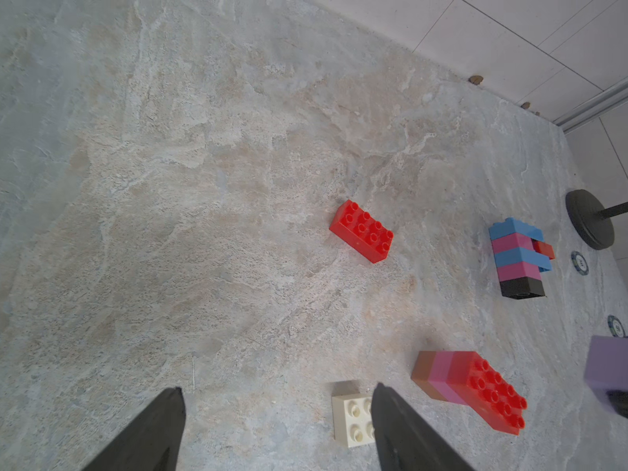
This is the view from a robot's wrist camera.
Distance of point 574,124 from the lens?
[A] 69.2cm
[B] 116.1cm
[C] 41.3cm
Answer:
A
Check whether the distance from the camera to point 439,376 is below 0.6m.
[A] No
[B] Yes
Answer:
B
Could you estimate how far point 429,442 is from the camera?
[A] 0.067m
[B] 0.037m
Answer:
A
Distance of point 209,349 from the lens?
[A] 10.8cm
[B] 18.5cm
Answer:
B
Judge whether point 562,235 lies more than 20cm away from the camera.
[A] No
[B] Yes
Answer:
B
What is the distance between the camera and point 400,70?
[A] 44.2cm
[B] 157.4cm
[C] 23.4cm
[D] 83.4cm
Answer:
A
